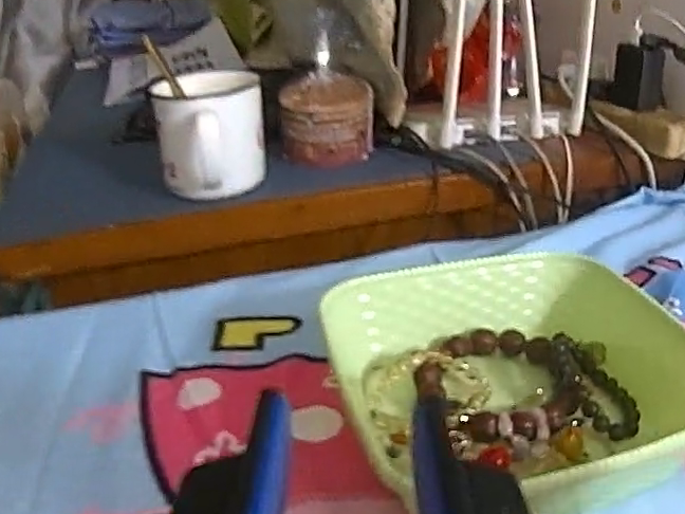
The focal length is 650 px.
**Question:** If a marble started at the white mug and rolled straight toward the right edge of the photo, would it cross the photo's centre line?
**Answer:** yes

**Question:** When the white mug is dragged toward the photo's centre, which side of it leads, right or left?
**Answer:** right

